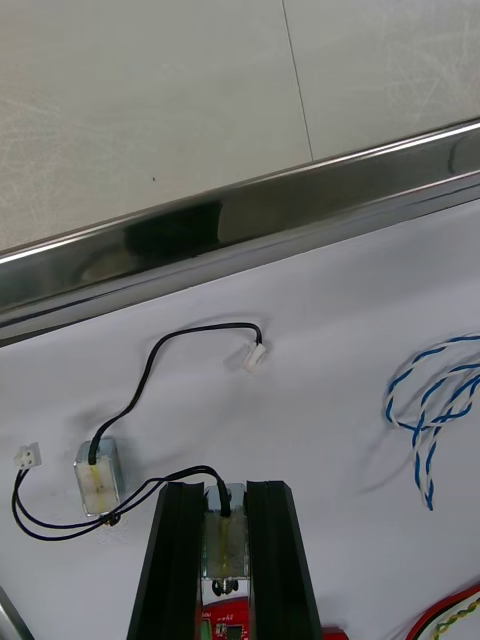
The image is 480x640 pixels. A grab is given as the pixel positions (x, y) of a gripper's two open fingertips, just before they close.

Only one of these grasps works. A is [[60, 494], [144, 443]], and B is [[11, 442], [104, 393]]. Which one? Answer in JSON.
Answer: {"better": "A", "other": "misses"}

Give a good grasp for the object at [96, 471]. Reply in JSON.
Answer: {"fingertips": [[46, 477], [156, 466]]}

